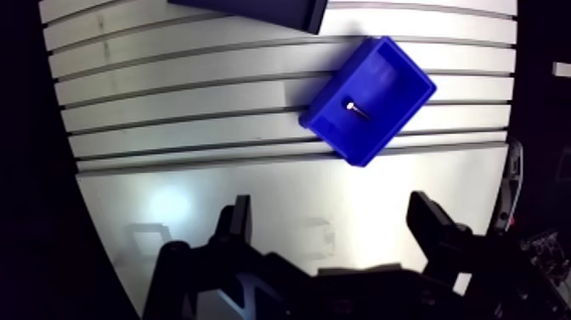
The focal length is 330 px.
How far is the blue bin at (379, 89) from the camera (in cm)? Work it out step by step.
Actual span ~ 11.6 cm
Edge pixels: (336, 73), (400, 130)
Span in pixels = sqrt((400 - 336)**2 + (130 - 73)**2) = 86 px
Depth = focal length * actual span / span in pixels = 330 * 11.6 / 86 = 44.5 cm
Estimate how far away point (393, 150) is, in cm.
50.3
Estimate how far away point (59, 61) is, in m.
0.443
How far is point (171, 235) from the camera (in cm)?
57.2
